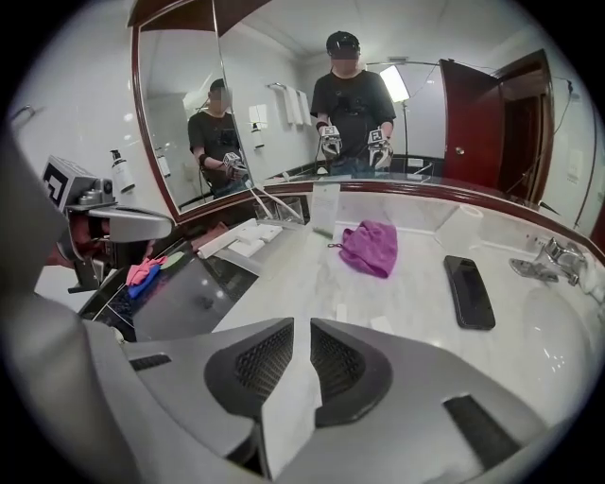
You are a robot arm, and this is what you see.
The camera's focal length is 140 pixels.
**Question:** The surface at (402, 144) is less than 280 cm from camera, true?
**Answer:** Yep

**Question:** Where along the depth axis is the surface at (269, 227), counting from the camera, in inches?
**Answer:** 15.6 in, roughly.

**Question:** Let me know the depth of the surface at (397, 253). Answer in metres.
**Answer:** The depth is 0.295 m.

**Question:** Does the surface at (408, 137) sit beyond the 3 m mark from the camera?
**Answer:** Nope

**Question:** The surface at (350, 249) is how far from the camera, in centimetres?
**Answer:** The camera is 31.2 cm from the surface at (350, 249).

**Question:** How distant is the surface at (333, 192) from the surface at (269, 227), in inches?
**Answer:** That's roughly 7.8 in.

